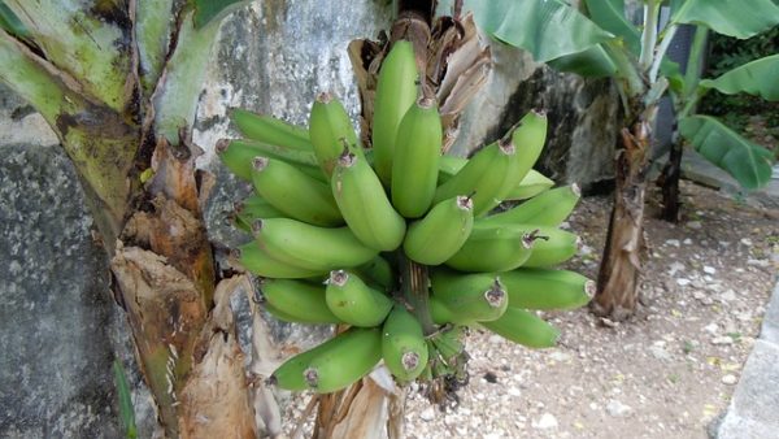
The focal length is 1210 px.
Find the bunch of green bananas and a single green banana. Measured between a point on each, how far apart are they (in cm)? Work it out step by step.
Bunch of green bananas: at (391, 221), depth ≈ 132.0 cm
Single green banana: at (392, 104), depth ≈ 143.1 cm
Gap across the image ≈ 13.8 cm
Depth gap = 143.1 − 132.0 = 11.1 cm
Distance = √(gap across the image² + depth gap²) = √(13.8² + 11.1²) = 17.7 cm
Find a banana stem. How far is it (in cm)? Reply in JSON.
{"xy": [416, 291], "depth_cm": 136.5}
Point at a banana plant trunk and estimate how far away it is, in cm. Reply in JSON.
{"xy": [626, 224], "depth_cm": 344.7}
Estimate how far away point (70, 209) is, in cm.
201.4
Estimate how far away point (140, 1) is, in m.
1.374
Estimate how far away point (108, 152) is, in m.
1.401
